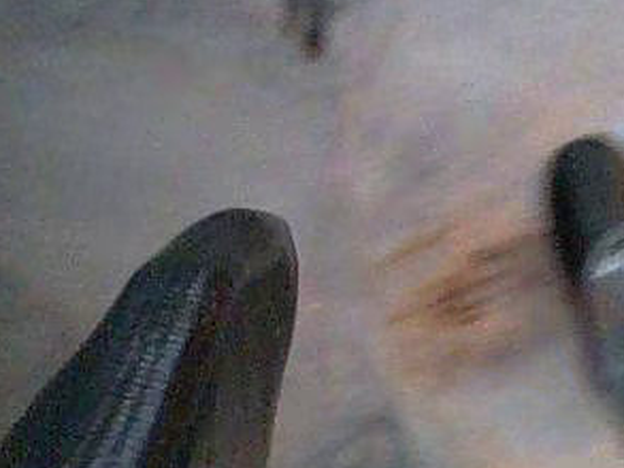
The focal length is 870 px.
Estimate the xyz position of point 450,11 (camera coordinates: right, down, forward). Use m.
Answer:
(0.099, -0.160, 0.601)

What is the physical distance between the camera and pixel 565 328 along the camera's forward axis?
62.0 centimetres

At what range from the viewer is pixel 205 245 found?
0.280 ft

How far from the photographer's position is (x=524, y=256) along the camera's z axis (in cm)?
61.7

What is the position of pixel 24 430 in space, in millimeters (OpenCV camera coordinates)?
(-21, 15, 68)

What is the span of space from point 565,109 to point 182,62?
0.291m

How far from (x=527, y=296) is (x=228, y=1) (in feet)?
1.025

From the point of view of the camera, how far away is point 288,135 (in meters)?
0.648

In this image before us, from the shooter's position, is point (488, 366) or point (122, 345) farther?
point (488, 366)

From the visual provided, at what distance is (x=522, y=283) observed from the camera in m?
0.621

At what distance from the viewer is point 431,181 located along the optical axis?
24.62 inches

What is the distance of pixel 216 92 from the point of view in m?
0.661

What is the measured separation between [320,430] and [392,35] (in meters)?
0.310

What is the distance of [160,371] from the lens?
0.068 meters

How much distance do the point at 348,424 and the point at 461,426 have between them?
0.088 meters

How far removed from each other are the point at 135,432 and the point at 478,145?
56.9cm

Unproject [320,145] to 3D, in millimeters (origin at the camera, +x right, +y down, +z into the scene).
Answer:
(7, -66, 642)

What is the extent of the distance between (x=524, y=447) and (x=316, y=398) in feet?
0.539

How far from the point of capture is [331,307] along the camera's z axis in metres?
0.663

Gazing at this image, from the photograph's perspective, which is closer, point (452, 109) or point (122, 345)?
point (122, 345)
